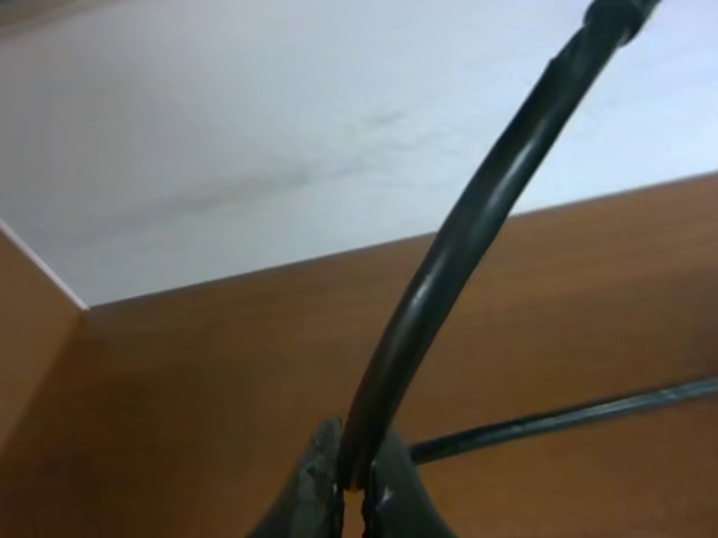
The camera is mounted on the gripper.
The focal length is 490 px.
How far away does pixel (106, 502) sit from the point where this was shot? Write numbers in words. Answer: four hundred eighty-six millimetres
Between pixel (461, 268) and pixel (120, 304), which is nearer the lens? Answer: pixel (461, 268)
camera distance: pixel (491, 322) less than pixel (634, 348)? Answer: nope
